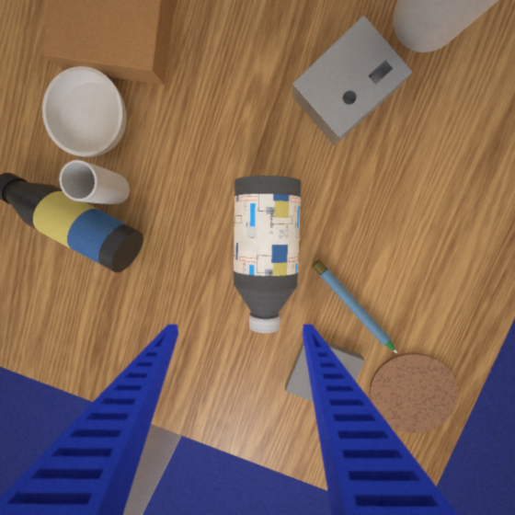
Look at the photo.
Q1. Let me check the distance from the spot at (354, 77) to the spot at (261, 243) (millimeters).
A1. 170

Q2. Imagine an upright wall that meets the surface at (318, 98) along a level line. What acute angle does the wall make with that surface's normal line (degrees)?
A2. 0

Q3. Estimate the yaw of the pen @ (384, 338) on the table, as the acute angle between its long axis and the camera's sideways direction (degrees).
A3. 48

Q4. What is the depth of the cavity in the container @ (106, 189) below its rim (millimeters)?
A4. 54

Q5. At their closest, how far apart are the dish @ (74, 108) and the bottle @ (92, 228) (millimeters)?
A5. 37

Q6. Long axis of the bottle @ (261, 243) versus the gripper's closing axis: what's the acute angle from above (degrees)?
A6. 89

